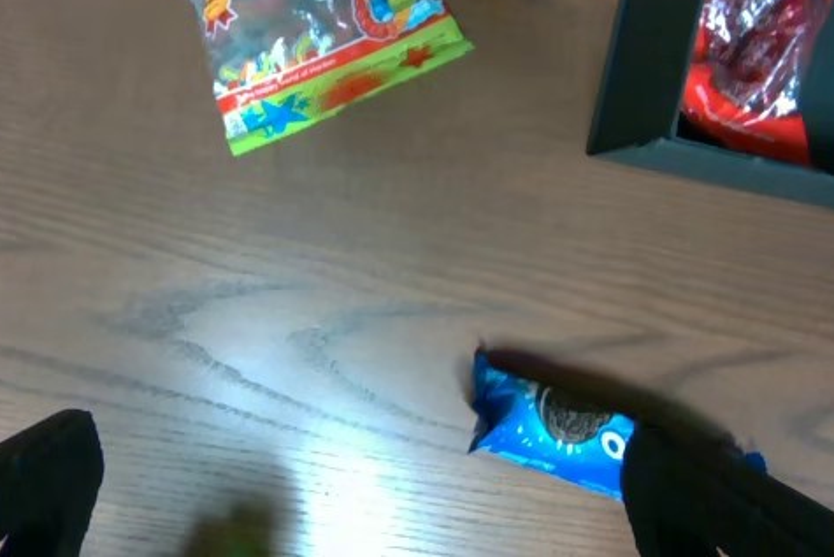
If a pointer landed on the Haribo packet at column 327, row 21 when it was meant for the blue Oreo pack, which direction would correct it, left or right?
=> right
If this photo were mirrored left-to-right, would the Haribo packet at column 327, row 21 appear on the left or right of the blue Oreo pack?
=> right
